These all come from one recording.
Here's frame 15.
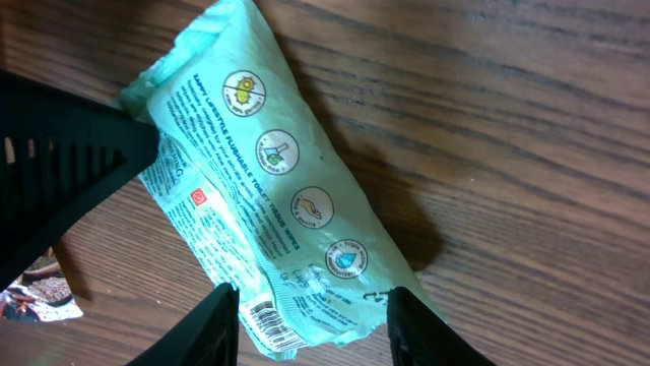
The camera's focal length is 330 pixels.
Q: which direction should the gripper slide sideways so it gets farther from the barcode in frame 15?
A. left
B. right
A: B
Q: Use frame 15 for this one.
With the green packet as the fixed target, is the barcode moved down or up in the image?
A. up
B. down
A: A
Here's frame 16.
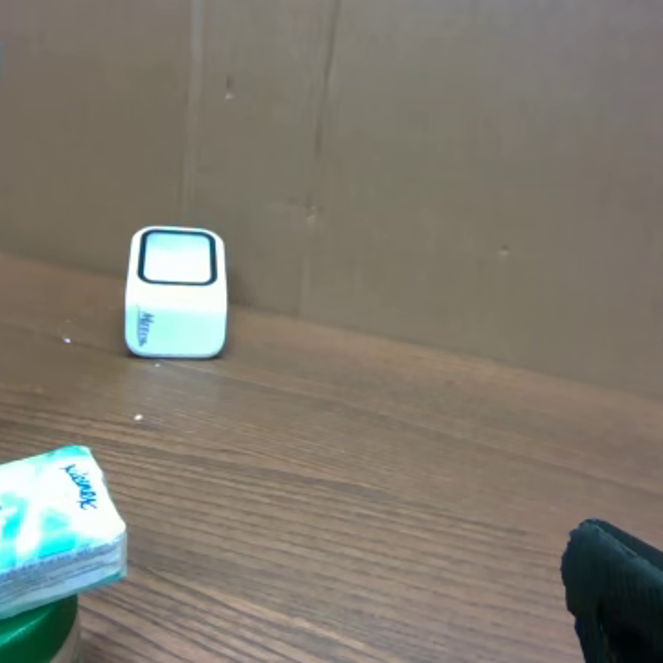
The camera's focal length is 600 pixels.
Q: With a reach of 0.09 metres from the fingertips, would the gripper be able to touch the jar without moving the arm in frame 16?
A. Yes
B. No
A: B
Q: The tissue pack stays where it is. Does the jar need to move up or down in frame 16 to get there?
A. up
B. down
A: A
